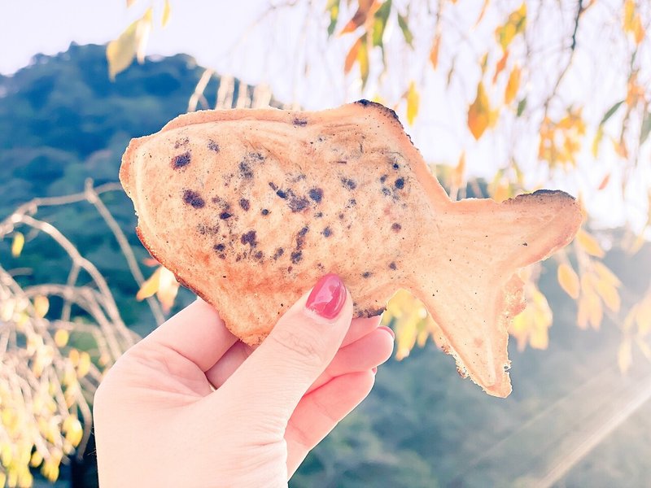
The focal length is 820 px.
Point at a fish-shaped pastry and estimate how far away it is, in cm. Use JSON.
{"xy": [338, 224], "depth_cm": 26.4}
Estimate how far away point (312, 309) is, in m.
0.262
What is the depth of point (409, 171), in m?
0.268
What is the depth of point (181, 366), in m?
0.296
